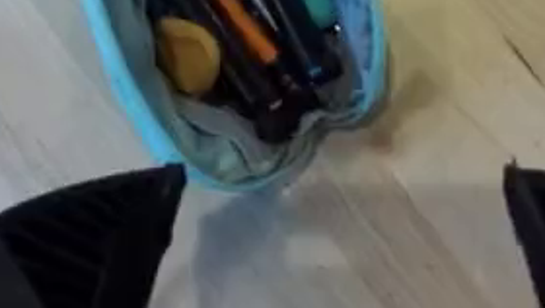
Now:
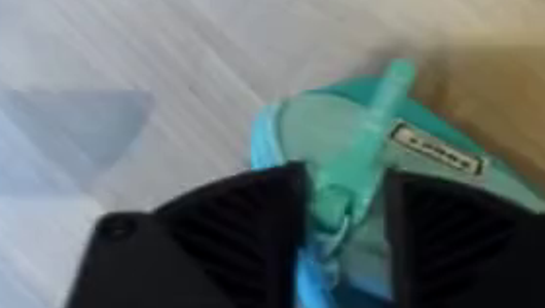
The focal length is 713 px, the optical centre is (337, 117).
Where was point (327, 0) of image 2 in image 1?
out of view
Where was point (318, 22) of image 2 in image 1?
out of view
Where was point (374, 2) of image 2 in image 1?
out of view
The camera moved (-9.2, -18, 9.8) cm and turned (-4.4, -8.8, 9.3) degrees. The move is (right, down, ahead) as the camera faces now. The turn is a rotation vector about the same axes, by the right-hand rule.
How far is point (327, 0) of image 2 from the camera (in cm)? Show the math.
Same point in image 1: out of view, so can't triangulate
Depth by eye ≈ 28.7 cm
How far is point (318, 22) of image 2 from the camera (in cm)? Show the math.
Same point in image 1: out of view, so can't triangulate
Depth by eye ≈ 28.7 cm
